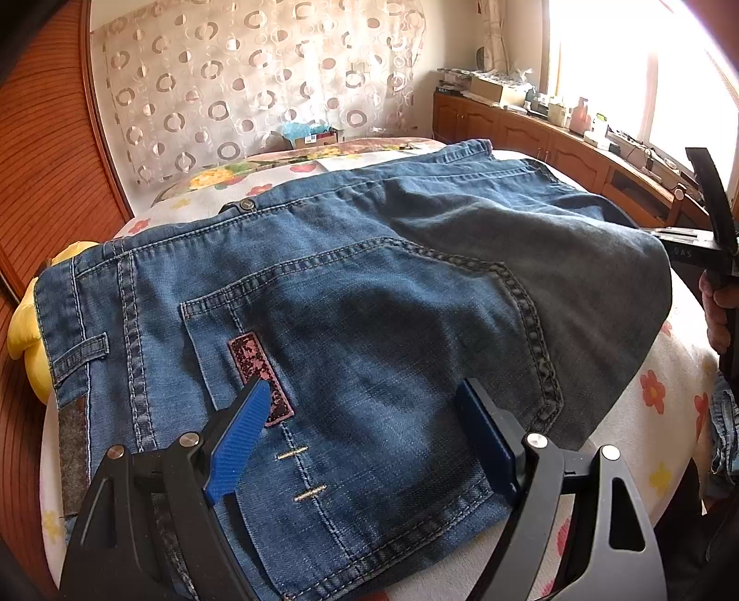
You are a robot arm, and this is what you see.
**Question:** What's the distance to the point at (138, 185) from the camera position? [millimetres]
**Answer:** 1437

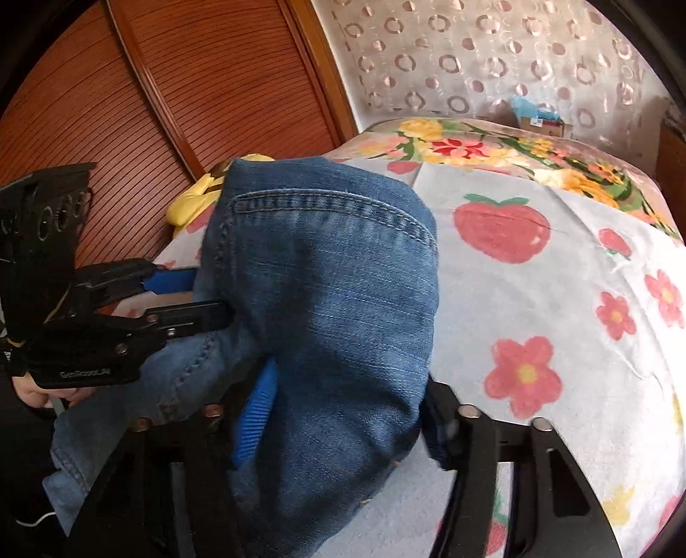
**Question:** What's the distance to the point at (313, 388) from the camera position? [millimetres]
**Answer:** 104

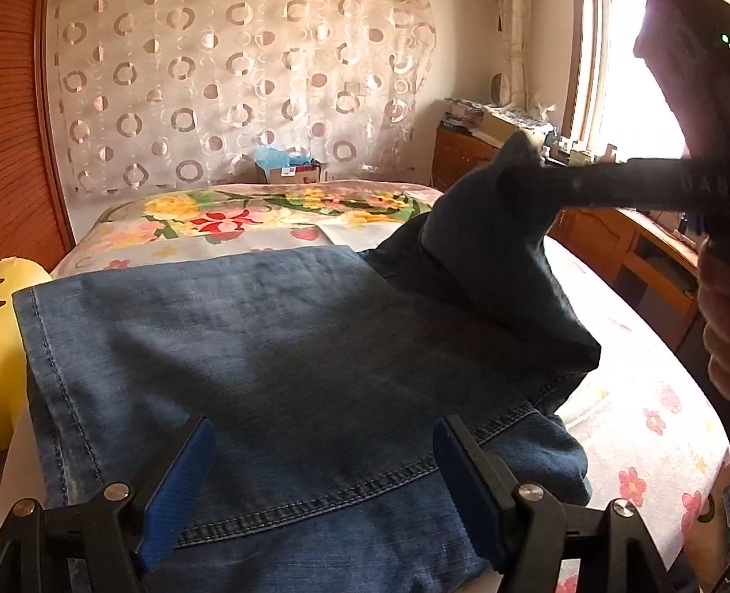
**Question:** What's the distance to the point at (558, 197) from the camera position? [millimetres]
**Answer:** 129

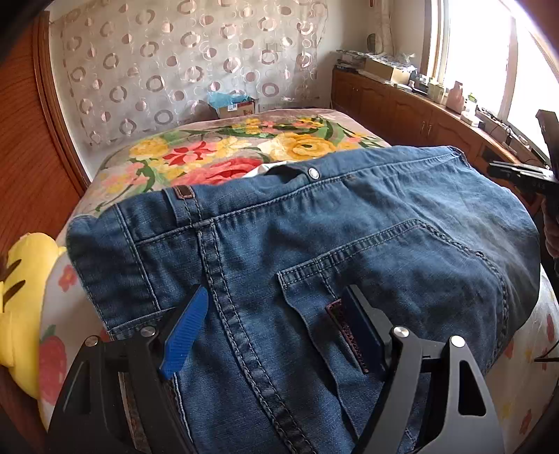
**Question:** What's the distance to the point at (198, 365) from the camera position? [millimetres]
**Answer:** 92

